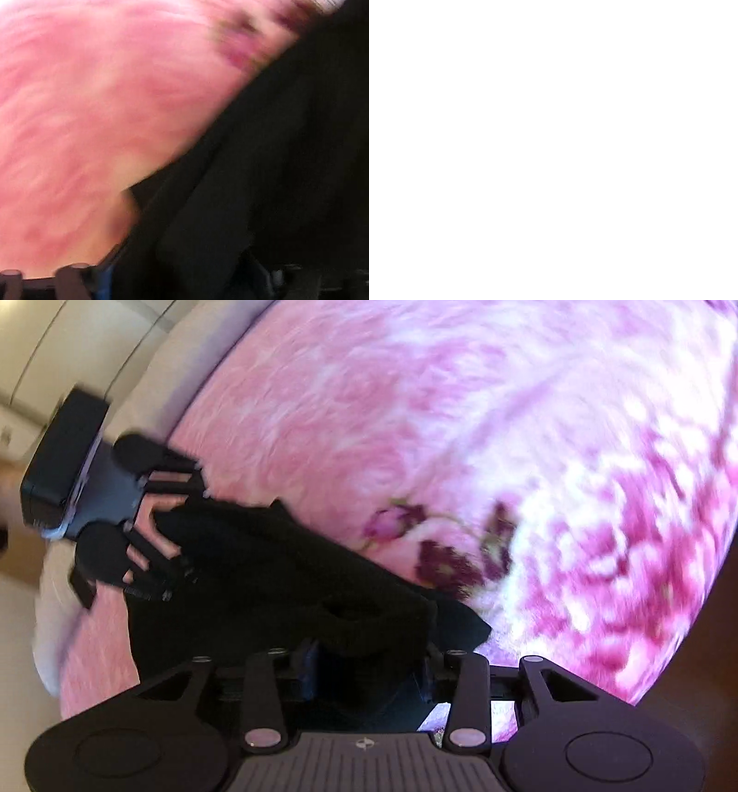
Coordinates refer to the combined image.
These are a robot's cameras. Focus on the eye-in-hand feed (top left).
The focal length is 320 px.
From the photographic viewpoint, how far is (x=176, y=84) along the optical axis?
0.22 m

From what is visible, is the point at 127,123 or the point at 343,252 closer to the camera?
the point at 343,252

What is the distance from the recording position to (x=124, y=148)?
211mm

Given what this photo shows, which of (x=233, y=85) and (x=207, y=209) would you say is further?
(x=233, y=85)

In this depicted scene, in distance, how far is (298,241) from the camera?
16.7cm

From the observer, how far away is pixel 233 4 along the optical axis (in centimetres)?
23.0

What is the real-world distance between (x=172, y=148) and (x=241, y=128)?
58 millimetres

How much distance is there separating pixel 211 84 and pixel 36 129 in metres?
0.13

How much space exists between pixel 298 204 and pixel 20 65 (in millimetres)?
227

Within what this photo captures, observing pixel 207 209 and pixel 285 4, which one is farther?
pixel 285 4

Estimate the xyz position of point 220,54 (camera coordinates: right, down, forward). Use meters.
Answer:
(0.026, -0.069, 0.222)

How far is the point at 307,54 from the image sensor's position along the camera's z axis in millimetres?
189

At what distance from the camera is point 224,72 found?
8.64 inches

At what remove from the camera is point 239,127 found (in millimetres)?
169

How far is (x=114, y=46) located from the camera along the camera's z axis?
0.739 ft

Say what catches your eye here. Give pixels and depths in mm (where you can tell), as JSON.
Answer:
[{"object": "black garment", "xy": [364, 142]}, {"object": "pink flowered bedspread", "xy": [23, 73], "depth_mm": 224}]

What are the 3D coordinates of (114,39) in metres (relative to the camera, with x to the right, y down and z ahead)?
(-0.052, -0.083, 0.226)
